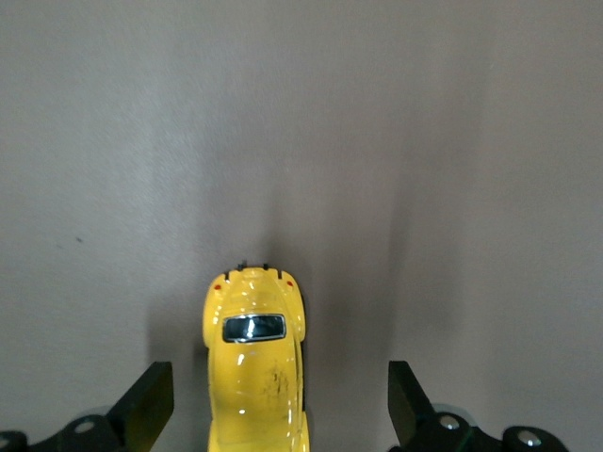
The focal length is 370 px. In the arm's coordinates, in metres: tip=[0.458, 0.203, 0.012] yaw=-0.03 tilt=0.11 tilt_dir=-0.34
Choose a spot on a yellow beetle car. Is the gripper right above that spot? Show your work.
Yellow beetle car: at (254, 363)
Spot straight below the gripper: (281, 368)
Gap right in the image ≈ -0.011 m
Gap up in the image ≈ 0.014 m
Image right, in the arm's axes = (cos(yaw), sin(yaw)) = (cos(-0.03), sin(-0.03)) = (1.000, -0.030)
Image up, in the arm's axes = (-sin(yaw), cos(yaw)) = (0.030, 1.000)
Move = gap right × image right + gap up × image up = -0.011 × (1.000, -0.030) + 0.014 × (0.030, 1.000) = (-0.011, 0.014) m
Goal = tip + move = (0.458, 0.203) + (-0.011, 0.014) = (0.447, 0.217) m
Distance to move = √((-0.011)² + 0.014²) = 0.018 m
Lined up (within 0.02 m)? 0.018 < 0.02, so yes
